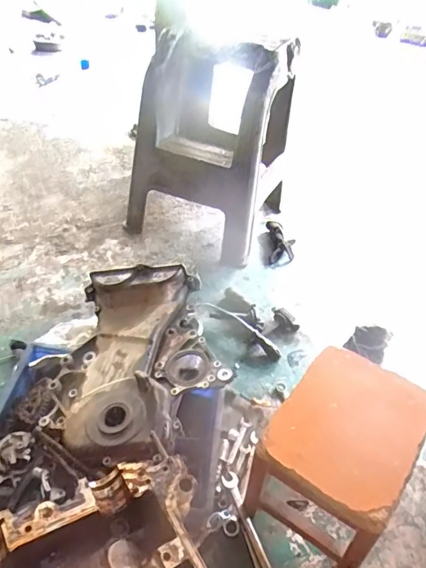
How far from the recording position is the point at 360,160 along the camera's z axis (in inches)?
61.56

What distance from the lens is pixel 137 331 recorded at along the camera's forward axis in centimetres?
88.6

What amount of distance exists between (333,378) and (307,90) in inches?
39.67

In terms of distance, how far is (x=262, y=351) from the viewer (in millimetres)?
1170

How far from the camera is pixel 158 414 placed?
0.756 meters

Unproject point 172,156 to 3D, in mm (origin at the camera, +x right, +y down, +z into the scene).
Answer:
(-122, -384, 1368)

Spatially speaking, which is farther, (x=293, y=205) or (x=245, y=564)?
(x=293, y=205)

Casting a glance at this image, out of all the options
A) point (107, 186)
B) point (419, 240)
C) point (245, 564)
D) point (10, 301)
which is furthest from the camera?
point (107, 186)

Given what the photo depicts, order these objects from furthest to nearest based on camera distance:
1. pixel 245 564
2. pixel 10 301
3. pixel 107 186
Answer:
1. pixel 107 186
2. pixel 10 301
3. pixel 245 564

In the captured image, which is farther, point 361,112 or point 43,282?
point 361,112

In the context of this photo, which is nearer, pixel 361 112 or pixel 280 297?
pixel 280 297

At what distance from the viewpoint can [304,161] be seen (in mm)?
1567

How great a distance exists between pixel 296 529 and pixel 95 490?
0.603 meters

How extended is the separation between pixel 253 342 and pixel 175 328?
32.4cm

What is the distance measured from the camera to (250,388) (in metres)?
1.115

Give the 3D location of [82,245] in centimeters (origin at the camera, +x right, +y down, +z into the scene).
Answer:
(-40.5, -12.1, 141.3)

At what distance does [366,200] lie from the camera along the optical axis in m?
1.587

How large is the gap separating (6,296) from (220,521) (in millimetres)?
817

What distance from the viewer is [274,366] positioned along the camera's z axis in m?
1.165

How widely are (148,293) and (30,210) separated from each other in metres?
0.848

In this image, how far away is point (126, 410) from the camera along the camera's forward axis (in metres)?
0.755

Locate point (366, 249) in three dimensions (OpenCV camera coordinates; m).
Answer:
(0.523, -0.118, 1.552)

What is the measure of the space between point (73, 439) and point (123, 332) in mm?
221
